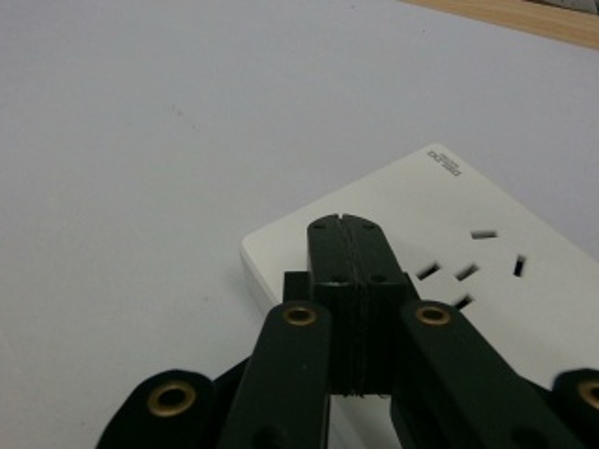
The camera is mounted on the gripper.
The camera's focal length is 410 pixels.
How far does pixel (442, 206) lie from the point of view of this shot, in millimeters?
132 millimeters
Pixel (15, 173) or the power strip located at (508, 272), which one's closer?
the power strip located at (508, 272)
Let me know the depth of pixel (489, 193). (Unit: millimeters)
134 millimeters
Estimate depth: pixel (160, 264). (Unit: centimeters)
15.3 centimeters
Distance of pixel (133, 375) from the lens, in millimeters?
127 millimeters
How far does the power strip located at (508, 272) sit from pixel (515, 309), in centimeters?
1.2 centimeters
